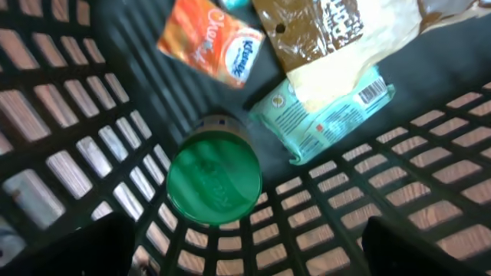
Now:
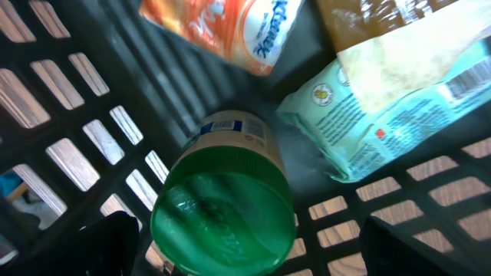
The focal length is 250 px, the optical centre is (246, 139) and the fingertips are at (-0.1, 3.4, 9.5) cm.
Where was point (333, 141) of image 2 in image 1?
[287, 132]
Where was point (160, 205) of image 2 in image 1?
[175, 164]
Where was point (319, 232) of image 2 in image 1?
[282, 201]
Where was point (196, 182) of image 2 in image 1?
[199, 146]
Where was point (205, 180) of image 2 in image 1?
[204, 144]
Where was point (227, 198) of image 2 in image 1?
[217, 159]
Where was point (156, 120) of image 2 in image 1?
[160, 123]
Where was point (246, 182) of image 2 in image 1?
[229, 146]
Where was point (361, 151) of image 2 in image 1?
[307, 139]
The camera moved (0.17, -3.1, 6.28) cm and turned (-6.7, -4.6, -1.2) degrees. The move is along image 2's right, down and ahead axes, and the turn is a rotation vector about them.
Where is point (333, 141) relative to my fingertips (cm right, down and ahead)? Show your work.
In image 1: (287, 132)
Lens distortion: small
Corrected for the turn = (287, 132) rotated by (6.7, 4.6, 1.2) degrees = (309, 103)
Parallax in y = 103 - 141 = -38 px
Pixels from centre = 103 - 139 = -36 px
Depth = (focal length * move down - pixels from centre * move ahead) / parallax = (250 * (-3.1) - (-36) * 6.28) / (-38) = (-775 - (-226.08)) / (-38) = -548.92 / (-38) = 14.4 cm
Right of the camera = (x - centre x) * depth / focal length = (333 - 246) * 14.4 / 250 = 5.0 cm
Down from the camera = (y - centre y) * depth / focal length = (141 - 139) * 14.4 / 250 = 0.1 cm
Offset = (right, down, depth) - fingertips = (5.0, 0.1, 14.4) - (-0.1, 3.4, 9.5) = (5.1, -3.3, 4.9) cm
If I closed now, would that point be between the fingertips? no
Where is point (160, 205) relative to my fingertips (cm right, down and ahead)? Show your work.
In image 1: (175, 164)
Lens distortion: small
Corrected for the turn = (175, 164) rotated by (6.7, 4.6, 1.2) degrees = (196, 133)
Parallax in y = 133 - 205 = -72 px
Pixels from centre = 133 - 139 = -6 px
Depth = (focal length * move down - pixels from centre * move ahead) / parallax = (250 * (-3.1) - (-6) * 6.28) / (-72) = (-775 - (-37.68)) / (-72) = -737.32 / (-72) = 10.2 cm
Right of the camera = (x - centre x) * depth / focal length = (160 - 246) * 10.2 / 250 = -3.5 cm
Down from the camera = (y - centre y) * depth / focal length = (205 - 139) * 10.2 / 250 = 2.7 cm
Offset = (right, down, depth) - fingertips = (-3.5, 2.7, 10.2) - (-0.1, 3.4, 9.5) = (-3.4, -0.7, 0.7) cm
If I closed now, would that point be between the fingertips? maybe
